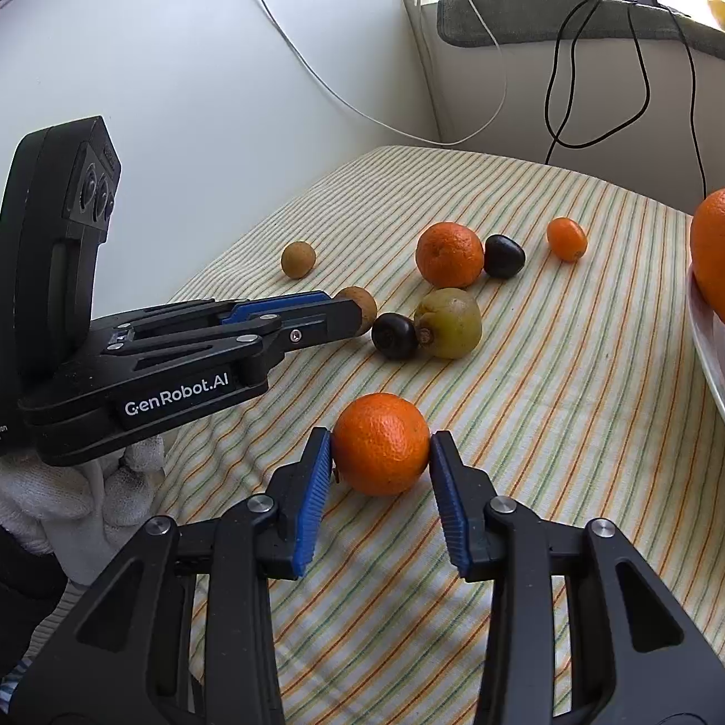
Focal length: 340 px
Is the slightly smaller orange @ <378, 436> less wide than 2.1 cm?
No.
Look at the striped cloth @ <583, 404>: is the slightly smaller orange @ <378, 436> to its left or its right in the photo?
left
For moving the striped cloth @ <583, 404> to the small brown round fruit @ <298, 257>, state the direction in the image: up or down.
up
If the robot picked up the striped cloth @ <583, 404>, would it need to carry it left or right to reach the small brown round fruit @ <298, 257>?
left
Versus the small brown round fruit @ <298, 257>, is the striped cloth @ <583, 404> closer or farther in camera depth?
closer
